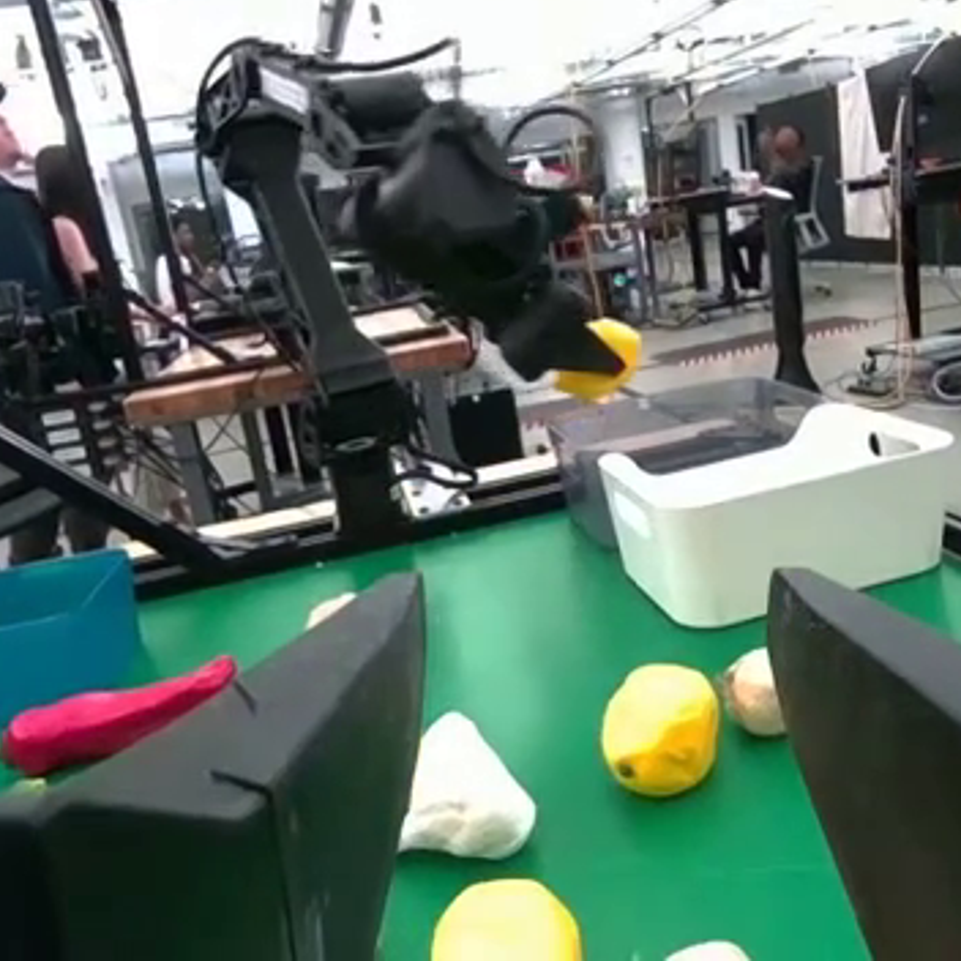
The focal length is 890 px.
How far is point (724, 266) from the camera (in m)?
4.958
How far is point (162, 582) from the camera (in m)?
0.743
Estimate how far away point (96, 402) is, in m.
2.147
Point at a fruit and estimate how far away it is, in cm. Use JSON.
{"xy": [659, 719], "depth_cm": 38.4}
